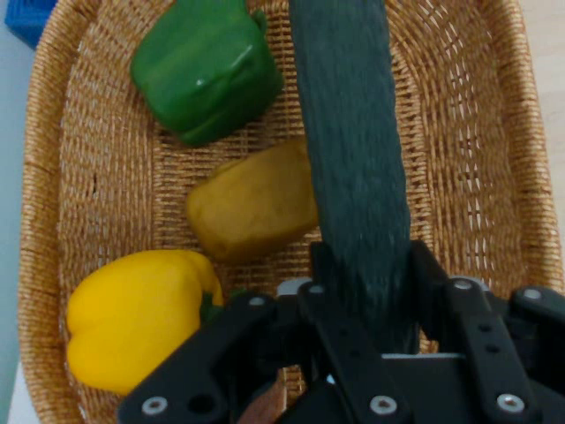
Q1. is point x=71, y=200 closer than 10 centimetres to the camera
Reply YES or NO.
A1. NO.

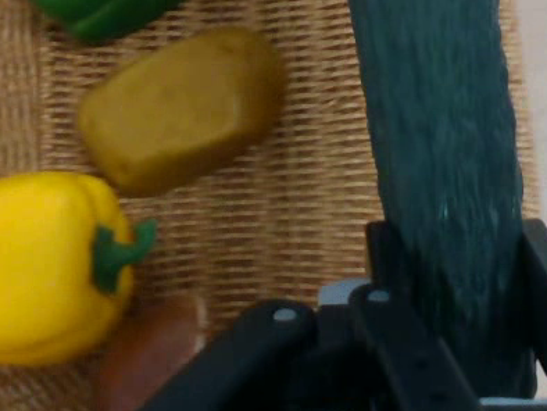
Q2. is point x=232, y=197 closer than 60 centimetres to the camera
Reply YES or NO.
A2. YES.

